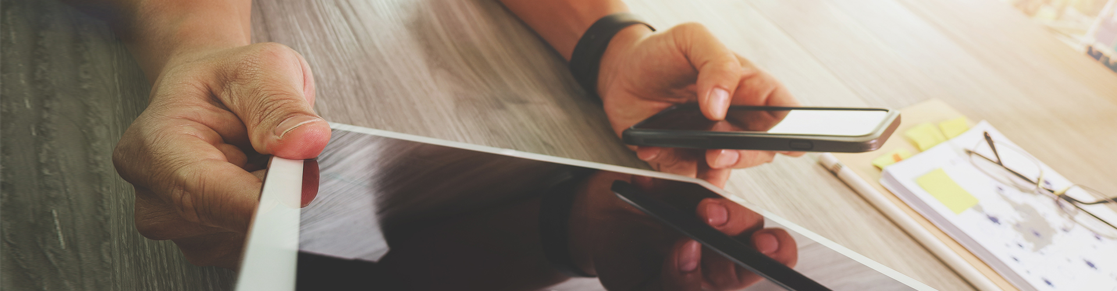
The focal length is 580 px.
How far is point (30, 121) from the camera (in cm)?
17.9
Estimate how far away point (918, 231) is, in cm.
29.5
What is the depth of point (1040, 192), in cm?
33.8
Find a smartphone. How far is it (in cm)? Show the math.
Pixel: (768, 129)
Edges: (623, 133), (898, 124)
Apparent size = √((898 − 623)² + (133 − 124)²) = 275 px
True size ≈ 13.0 cm
Distance = focal length × true size / apparent size = 580 × 13.0 / 275 = 27.4 cm
